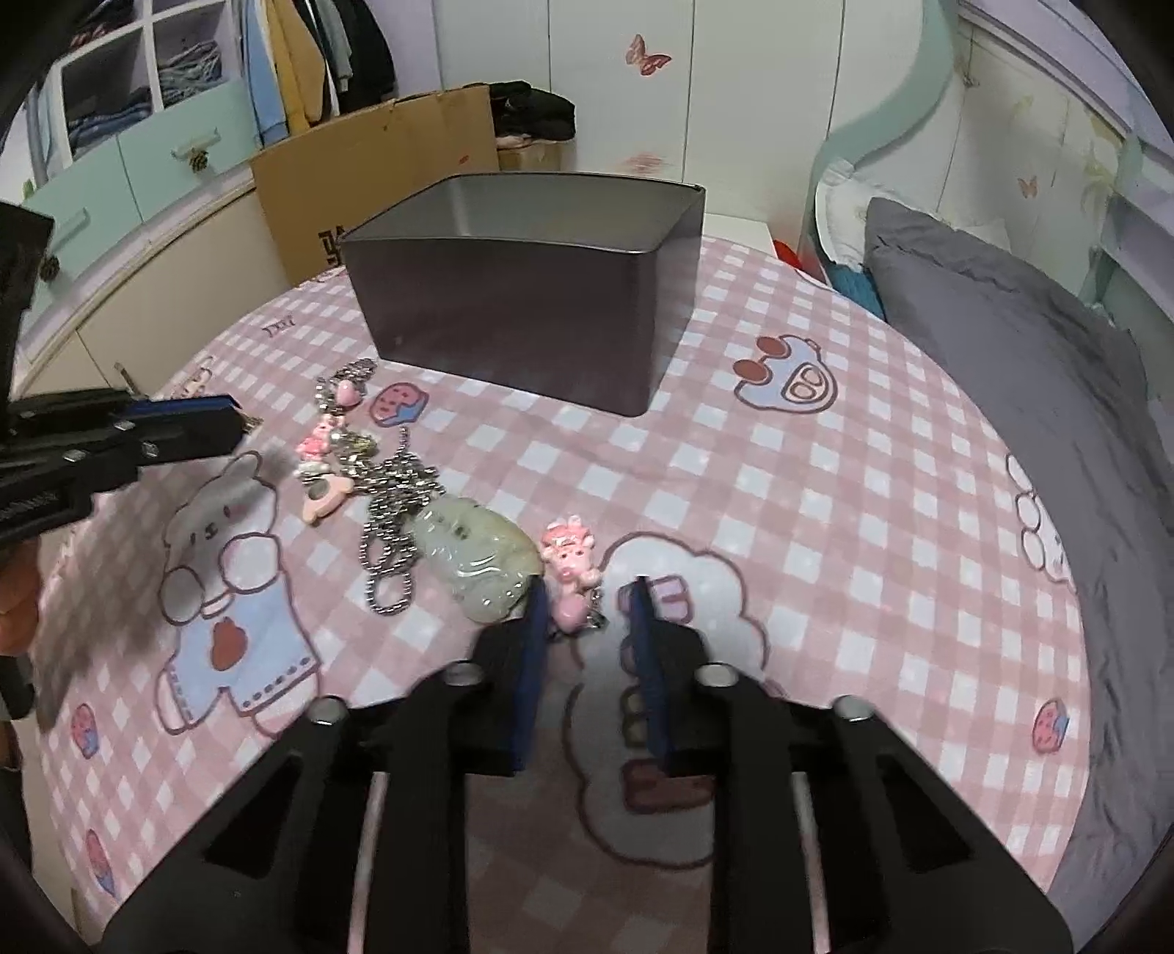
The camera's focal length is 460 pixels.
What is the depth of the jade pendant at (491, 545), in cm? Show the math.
Real size ~ 2.7 cm
Opposite edges: (445, 580), (517, 526)
Apparent size = sqrt((517 - 445)**2 + (580 - 526)**2) = 90 px
Distance = focal length * real size / apparent size = 460 * 2.7 / 90 = 13.8 cm
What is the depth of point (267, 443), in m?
0.173
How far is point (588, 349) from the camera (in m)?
0.154
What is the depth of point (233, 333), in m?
0.247
